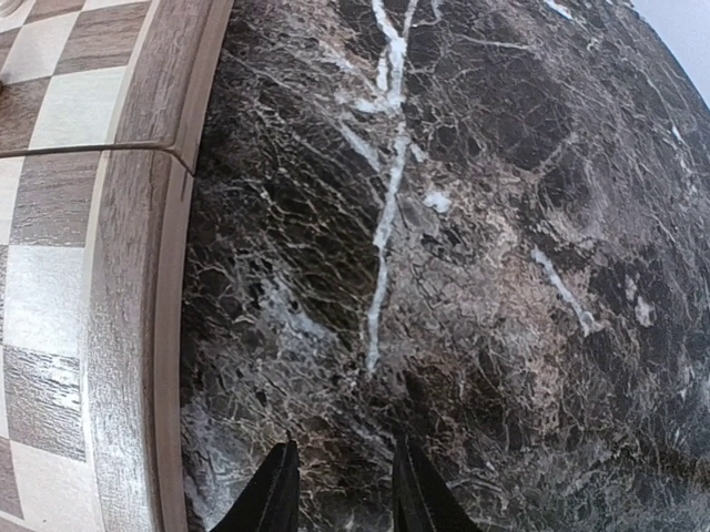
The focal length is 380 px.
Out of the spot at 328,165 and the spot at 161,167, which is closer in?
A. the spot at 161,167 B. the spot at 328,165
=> A
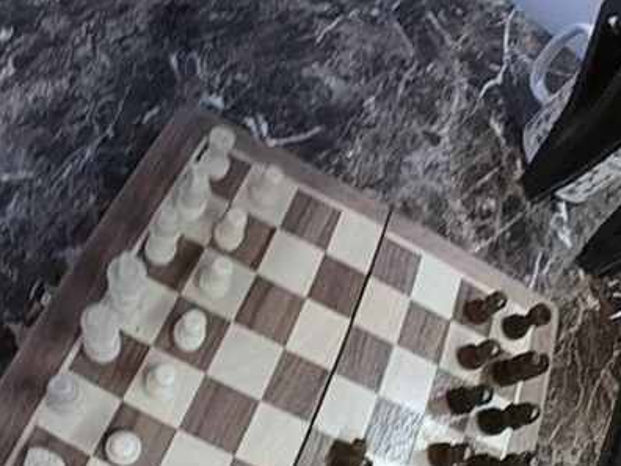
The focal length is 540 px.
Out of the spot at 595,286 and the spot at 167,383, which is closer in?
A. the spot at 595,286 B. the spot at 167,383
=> B
